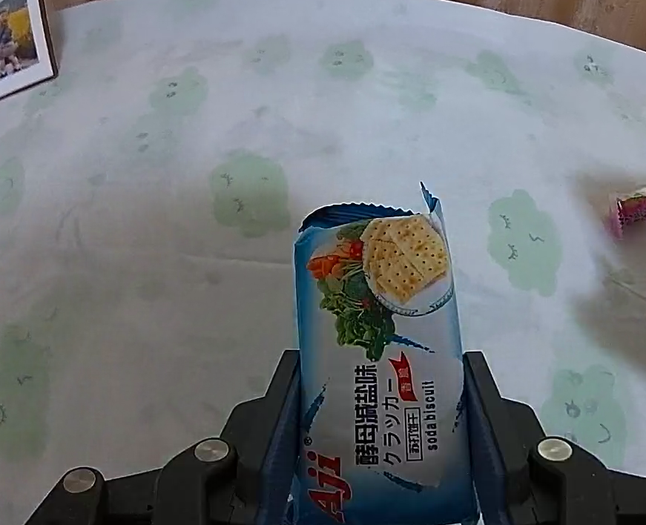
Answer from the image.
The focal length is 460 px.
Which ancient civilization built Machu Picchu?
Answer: The Inca civilization built Machu Picchu.
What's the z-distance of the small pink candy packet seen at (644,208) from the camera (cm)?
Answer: 22.9 cm.
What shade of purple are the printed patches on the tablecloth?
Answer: They're pale green, not purple.
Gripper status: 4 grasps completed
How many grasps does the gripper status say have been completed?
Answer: 4 grasps
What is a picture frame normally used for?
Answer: It is used to hold and display a photo or picture.
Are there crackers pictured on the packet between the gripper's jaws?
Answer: Yes, there are.
